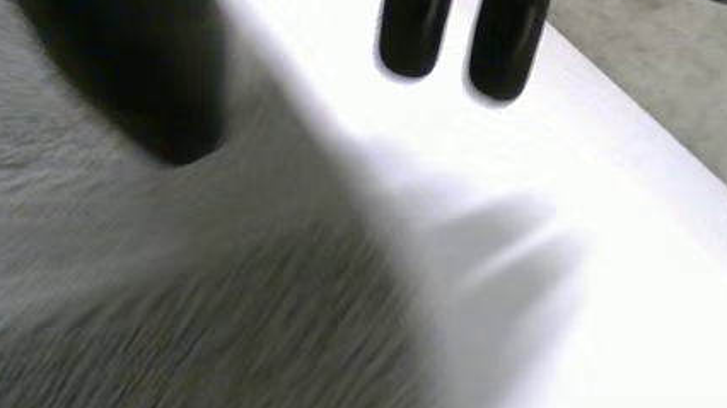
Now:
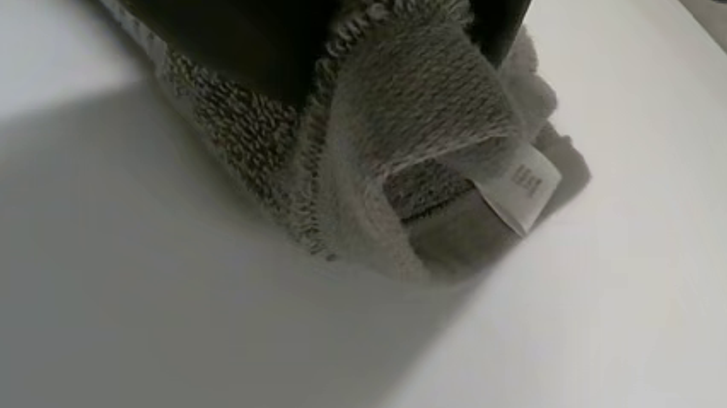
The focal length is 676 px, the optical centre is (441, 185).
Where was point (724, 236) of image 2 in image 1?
out of view
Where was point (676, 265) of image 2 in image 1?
out of view
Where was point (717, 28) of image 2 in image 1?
out of view
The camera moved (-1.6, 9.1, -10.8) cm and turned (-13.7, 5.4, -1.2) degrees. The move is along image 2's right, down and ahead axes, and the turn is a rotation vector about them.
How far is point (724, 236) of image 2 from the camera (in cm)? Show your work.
Same point in image 1: out of view, so can't triangulate
Depth by eye: about 38.1 cm
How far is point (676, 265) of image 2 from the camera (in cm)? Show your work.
Same point in image 1: out of view, so can't triangulate
Depth by eye: about 32.6 cm
